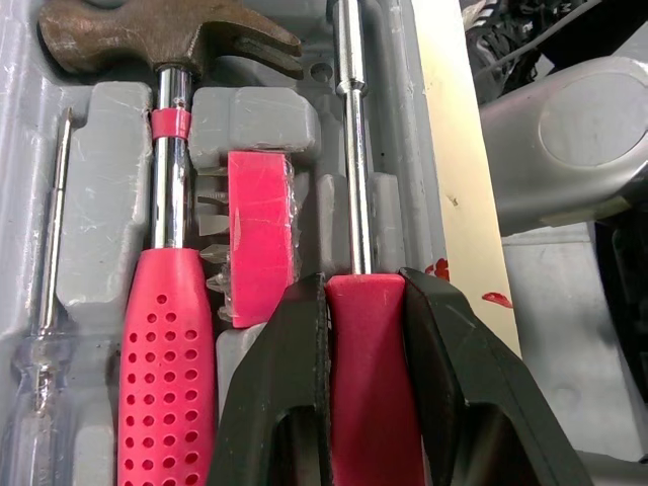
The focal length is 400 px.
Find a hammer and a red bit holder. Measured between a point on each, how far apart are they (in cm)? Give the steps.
Hammer: at (167, 232), depth ≈ 9.9 cm
Red bit holder: at (259, 238), depth ≈ 9.8 cm
Gap in the image plane ≈ 2.3 cm
Depth gap = 9.9 - 9.8 = 0.1 cm
Total distance = √(gap in the image plane² + depth gap²) = √(2.3² + 0.1²) = 2.3 cm
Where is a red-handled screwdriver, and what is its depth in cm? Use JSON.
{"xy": [348, 153], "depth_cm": 10.6}
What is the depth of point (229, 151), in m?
0.104
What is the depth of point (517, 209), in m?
0.255
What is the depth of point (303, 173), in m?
0.113
